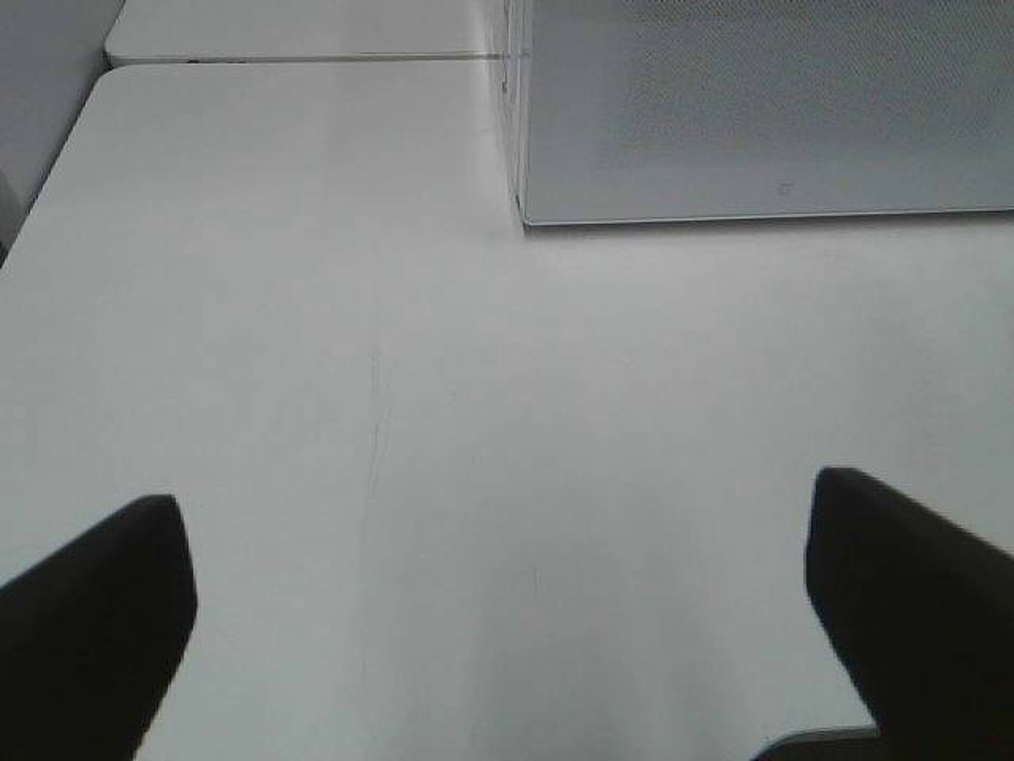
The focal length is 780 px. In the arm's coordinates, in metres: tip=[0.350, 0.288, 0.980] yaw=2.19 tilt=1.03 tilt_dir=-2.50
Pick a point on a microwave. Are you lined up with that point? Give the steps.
Microwave: at (653, 110)
Spot straight below the gripper: below the picture
Gap right in the picture ≈ 0.086 m
Gap up in the picture ≈ 0.344 m
Picture right, in the arm's axes = (cos(yaw), sin(yaw)) = (cos(2.19), sin(2.19)) = (-0.580, 0.814)
Picture up, in the arm's axes = (-sin(yaw), cos(yaw)) = (-0.814, -0.580)
Move = gap right * picture right + gap up * picture up = 0.086 * (-0.580, 0.814) + 0.344 * (-0.814, -0.580) = (-0.330, -0.130) m
Goal = tip + move = (0.350, 0.288) + (-0.330, -0.130) = (0.020, 0.158) m
Length of the move = sqrt((-0.330)^2 + (-0.130)^2) = 0.355 m
Lined up (within 0.02 m)? 0.355 >= 0.02, so no
